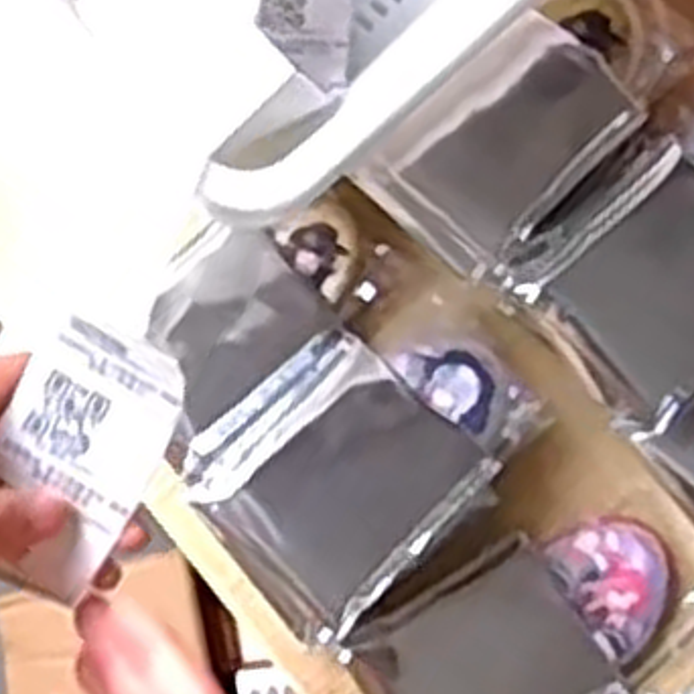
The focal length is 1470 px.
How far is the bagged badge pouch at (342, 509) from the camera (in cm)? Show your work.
Edges: (245, 571), (483, 347)
True span ≈ 15.5 cm
Apparent span = √((483 - 245)² + (571 - 347)²) = 327 px
Depth = focal length × true span / apparent span = 1470 × 15.5 / 327 = 69.7 cm
